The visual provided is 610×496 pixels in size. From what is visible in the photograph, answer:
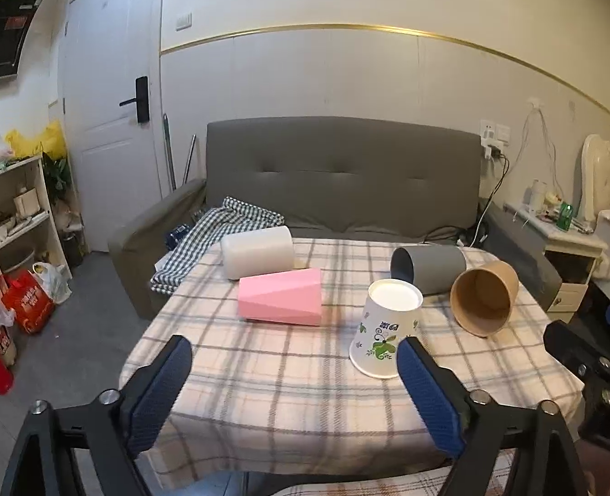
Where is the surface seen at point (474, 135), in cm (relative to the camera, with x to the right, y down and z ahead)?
(68.2, -46.1, 91.5)

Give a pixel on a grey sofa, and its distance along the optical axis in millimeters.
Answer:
(340,174), 1035 millimeters

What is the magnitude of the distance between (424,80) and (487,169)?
18.94 inches

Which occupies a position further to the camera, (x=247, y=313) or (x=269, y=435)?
(x=247, y=313)

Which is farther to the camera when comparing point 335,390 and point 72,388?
point 72,388

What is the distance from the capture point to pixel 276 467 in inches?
8.50

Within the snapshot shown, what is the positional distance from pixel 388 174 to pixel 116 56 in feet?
5.05

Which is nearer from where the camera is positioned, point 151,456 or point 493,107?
point 151,456

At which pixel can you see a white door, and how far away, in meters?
(113, 124), 1.181 meters

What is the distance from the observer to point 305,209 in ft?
3.58

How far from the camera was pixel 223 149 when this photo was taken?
3.538ft

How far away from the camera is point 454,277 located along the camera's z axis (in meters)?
0.35

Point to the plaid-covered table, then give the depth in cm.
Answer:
(304,388), 23.9 cm

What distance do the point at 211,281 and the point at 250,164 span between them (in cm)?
78.3

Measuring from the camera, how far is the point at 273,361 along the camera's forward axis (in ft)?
0.89

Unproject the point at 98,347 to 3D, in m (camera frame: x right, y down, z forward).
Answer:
(-0.831, 0.392, 0.852)

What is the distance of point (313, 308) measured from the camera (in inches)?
11.58

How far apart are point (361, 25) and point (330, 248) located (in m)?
1.00

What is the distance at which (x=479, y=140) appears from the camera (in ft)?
2.99

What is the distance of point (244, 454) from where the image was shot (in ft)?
0.69
